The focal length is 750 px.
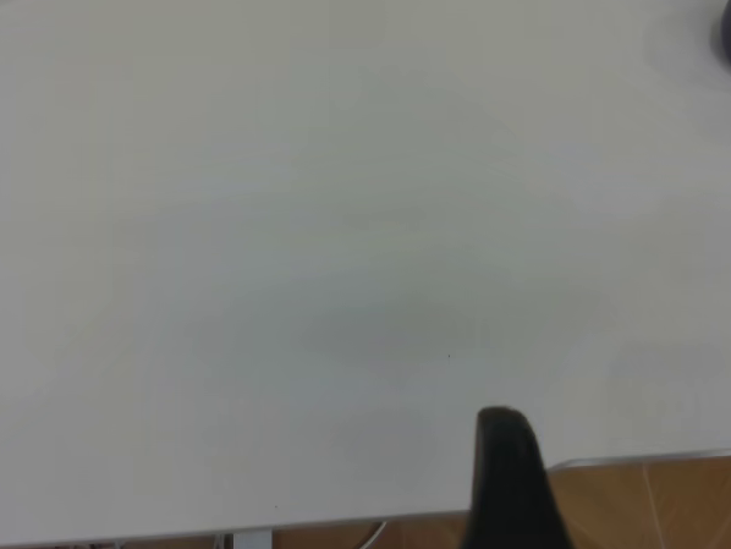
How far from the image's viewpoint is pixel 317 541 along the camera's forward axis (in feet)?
4.162

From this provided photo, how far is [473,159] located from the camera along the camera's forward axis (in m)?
0.554

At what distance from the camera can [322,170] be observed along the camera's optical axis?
0.556 meters

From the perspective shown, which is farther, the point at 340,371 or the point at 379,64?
the point at 379,64

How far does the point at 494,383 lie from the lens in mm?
477

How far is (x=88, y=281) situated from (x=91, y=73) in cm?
18.5

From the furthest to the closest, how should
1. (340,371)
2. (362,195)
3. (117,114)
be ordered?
1. (117,114)
2. (362,195)
3. (340,371)

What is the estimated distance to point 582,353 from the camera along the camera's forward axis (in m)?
0.483

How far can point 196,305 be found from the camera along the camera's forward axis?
1.679ft

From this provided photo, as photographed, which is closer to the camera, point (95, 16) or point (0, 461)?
point (0, 461)

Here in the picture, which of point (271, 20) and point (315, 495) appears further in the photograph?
point (271, 20)

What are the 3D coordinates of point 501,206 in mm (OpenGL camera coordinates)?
(97, 49, -535)

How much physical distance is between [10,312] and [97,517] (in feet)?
0.516

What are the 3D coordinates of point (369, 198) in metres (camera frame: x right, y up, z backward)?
(0.003, 0.055, -0.543)

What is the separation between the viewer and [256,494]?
0.455 m

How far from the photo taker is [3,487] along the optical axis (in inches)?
18.30

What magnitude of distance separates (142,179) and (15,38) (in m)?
0.185

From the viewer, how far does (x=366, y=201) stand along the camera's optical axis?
0.542 metres

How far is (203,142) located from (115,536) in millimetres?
285

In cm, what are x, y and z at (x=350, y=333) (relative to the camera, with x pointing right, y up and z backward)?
(-1.0, -3.9, -49.8)

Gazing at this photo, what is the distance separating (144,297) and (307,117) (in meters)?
0.183

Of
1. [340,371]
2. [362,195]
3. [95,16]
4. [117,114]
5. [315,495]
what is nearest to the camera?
[315,495]

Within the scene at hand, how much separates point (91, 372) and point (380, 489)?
20.4 centimetres
